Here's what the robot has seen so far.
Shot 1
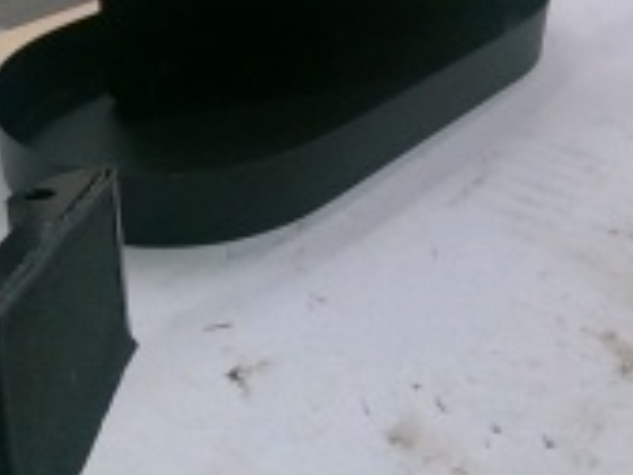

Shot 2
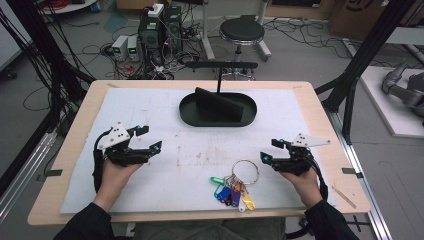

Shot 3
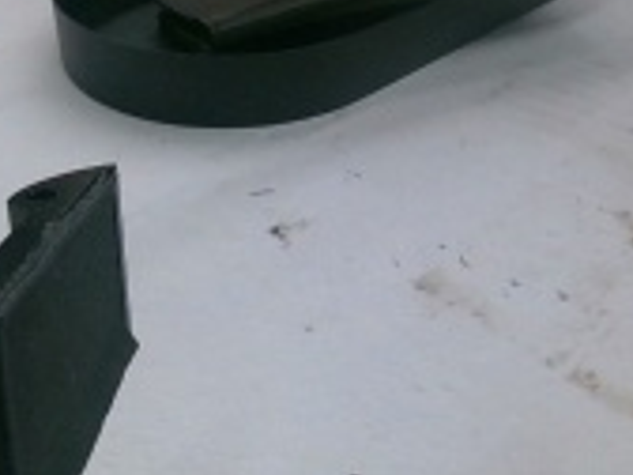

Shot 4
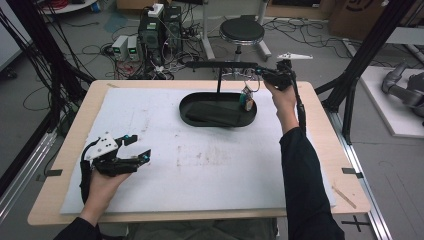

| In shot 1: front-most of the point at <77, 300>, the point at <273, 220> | The point at <77, 300> |
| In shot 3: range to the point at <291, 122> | 31 centimeters |
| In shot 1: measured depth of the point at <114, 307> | 10 centimeters |
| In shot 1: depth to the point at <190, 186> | 27 centimeters |
